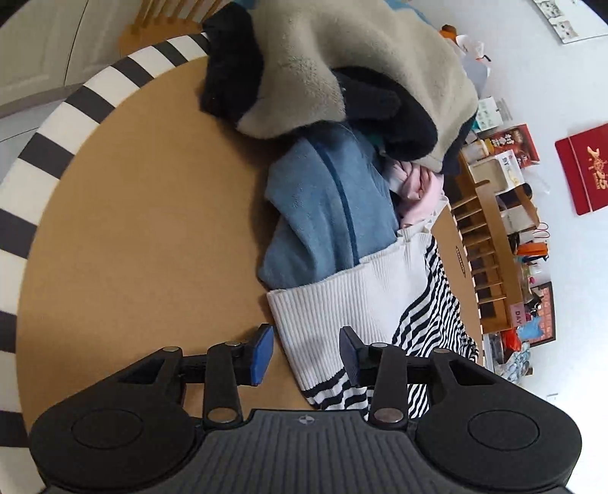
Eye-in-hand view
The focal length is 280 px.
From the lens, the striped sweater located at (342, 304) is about 174 mm away.
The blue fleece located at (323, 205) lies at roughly 167 mm from the camera.
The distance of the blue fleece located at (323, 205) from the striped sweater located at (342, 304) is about 62 mm.
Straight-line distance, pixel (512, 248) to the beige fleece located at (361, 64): 1084 mm.
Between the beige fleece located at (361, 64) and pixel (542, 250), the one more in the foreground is the beige fleece located at (361, 64).
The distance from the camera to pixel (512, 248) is 909 mm.
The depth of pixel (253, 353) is 101 mm.
